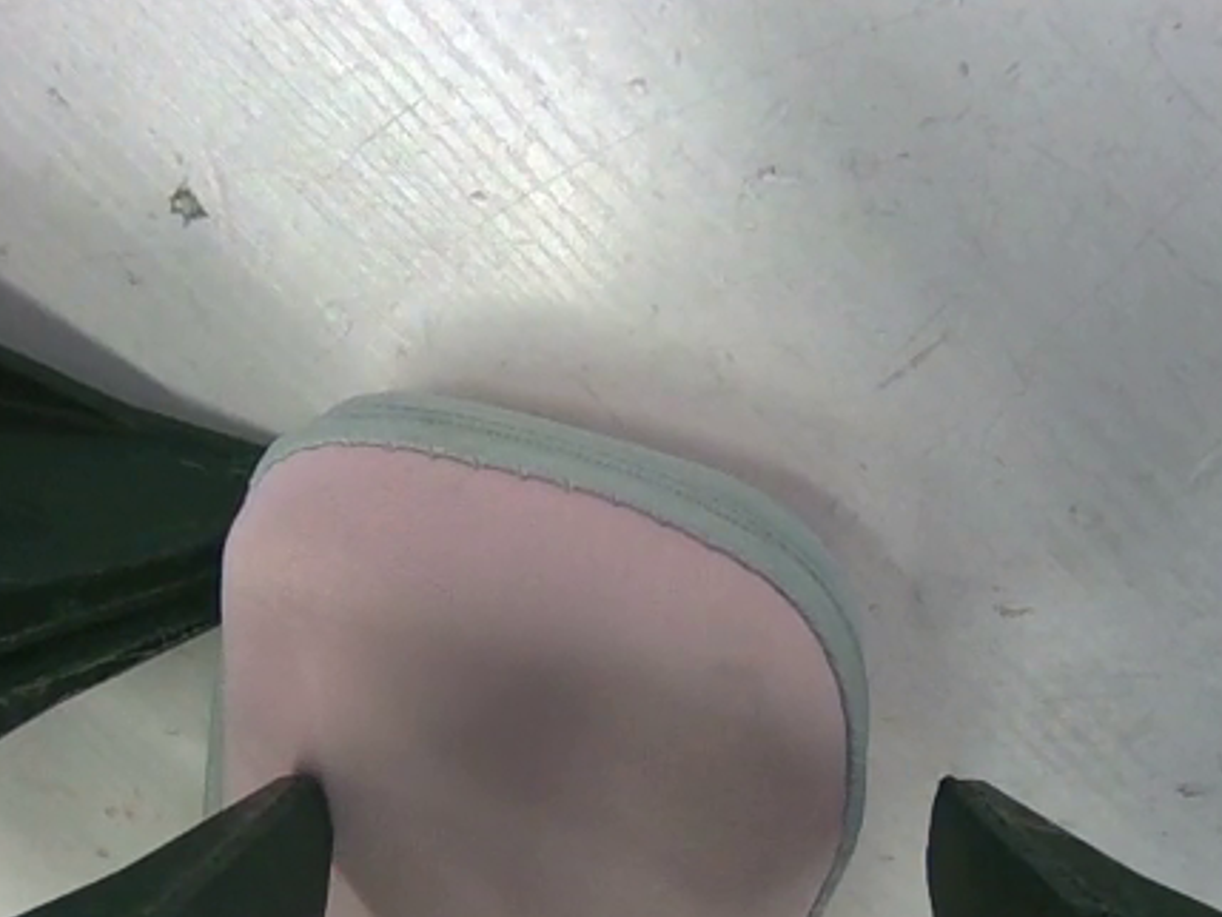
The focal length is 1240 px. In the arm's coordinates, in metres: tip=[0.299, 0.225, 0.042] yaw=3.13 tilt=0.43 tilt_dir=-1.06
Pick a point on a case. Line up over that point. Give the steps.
Case: pixel (536, 733)
Where the gripper would land: (626, 795)
Error right in the image: about -0.008 m
Error up in the image: about 0.013 m
Image right, in the arm's axes = (cos(yaw), sin(yaw)) = (cos(3.13), sin(3.13)) = (-1.000, 0.012)
Image up, in the arm's axes = (-sin(yaw), cos(yaw)) = (-0.012, -1.000)
Move = error right * image right + error up * image up = -0.008 * (-1.000, 0.012) + 0.013 * (-0.012, -1.000) = (0.008, -0.013) m
New position = tip + move = (0.299, 0.225) + (0.008, -0.013) = (0.307, 0.212) m
Distance to move = sqrt(0.008^2 + (-0.013)^2) = 0.015 m
Lined up already (within 0.02 m)? 0.015 < 0.02, so yes
